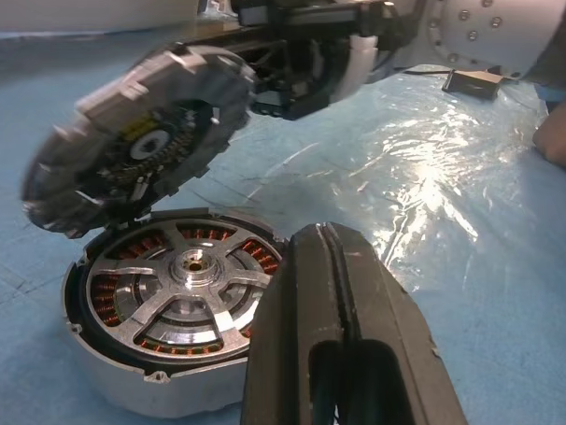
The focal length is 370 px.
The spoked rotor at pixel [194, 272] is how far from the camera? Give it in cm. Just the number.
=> 14.4
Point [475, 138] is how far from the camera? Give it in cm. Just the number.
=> 43.2
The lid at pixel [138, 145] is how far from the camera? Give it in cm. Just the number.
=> 12.6
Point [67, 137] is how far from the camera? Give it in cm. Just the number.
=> 10.1
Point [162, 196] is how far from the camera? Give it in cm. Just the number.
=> 16.3
